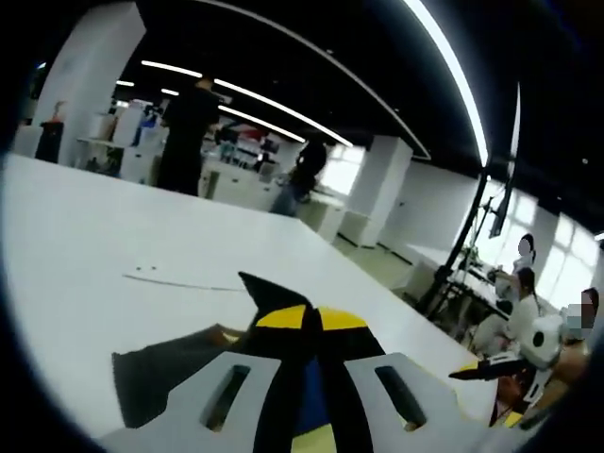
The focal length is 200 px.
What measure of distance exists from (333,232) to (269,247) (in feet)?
9.052

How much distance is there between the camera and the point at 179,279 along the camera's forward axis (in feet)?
1.016

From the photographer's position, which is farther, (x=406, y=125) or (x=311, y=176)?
(x=406, y=125)

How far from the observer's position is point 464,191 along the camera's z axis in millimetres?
3444

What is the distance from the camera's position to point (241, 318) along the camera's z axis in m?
0.299

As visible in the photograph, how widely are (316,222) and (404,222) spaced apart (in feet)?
8.451

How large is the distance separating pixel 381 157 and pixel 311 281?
4265mm

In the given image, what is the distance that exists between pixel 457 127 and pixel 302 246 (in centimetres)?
355.6

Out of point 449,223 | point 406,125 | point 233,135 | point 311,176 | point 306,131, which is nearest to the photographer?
point 311,176

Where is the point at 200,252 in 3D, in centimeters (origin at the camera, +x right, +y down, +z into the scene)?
(-26.8, 7.2, 43.3)

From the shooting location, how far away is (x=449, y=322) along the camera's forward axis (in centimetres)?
136.6

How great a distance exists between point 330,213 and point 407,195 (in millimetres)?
2586

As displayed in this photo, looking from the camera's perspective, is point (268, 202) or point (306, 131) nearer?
point (268, 202)

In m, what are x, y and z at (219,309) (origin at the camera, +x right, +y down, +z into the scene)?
(-0.157, 0.148, 0.297)

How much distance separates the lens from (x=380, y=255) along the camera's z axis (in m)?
4.297

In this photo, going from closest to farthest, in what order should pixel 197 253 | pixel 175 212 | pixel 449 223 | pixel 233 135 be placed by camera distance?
pixel 197 253 < pixel 175 212 < pixel 449 223 < pixel 233 135

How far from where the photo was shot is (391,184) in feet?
13.686

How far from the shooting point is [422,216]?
4.169 metres

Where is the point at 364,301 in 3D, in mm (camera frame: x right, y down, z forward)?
(149, 217, 512)

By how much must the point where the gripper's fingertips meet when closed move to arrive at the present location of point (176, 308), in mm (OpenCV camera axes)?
(-212, 85, 121)

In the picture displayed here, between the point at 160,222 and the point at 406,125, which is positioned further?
the point at 406,125

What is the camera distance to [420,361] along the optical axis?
30.6 centimetres

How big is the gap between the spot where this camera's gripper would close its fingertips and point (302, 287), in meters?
0.371

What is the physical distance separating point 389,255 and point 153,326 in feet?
15.946

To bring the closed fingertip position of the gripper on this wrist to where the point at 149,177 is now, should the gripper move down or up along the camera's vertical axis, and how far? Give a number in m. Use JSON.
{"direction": "up", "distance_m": 0.522}

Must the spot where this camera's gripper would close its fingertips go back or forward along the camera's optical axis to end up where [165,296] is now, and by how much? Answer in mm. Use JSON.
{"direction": "forward", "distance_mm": 128}

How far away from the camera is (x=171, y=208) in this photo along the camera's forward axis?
582 millimetres
